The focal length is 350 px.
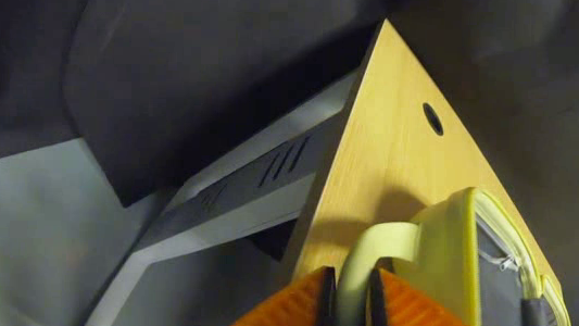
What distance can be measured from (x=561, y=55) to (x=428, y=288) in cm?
49.3

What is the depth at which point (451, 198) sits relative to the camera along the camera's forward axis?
18.3 centimetres

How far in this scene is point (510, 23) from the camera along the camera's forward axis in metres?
0.41

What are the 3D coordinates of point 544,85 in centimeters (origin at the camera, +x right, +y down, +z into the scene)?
(41.7, -14.1, 44.7)

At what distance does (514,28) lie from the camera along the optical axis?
1.335 ft

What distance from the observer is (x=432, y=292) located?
145mm

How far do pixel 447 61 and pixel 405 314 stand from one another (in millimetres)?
548

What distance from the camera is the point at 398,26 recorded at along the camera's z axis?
527 millimetres

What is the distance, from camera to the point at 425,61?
1.829 feet

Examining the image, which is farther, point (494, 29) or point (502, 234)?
point (494, 29)

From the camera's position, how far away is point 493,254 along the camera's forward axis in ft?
0.89

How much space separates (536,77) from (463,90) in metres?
0.14

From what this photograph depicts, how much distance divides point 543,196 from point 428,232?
2.205 ft

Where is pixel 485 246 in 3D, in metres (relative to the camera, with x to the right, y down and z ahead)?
(0.170, 0.089, 0.268)

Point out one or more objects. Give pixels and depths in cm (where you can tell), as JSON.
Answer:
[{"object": "table", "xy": [391, 136]}, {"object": "suitcase", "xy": [470, 243], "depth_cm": 15.0}]

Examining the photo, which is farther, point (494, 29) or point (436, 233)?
point (494, 29)

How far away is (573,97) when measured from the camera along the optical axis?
42.8 centimetres
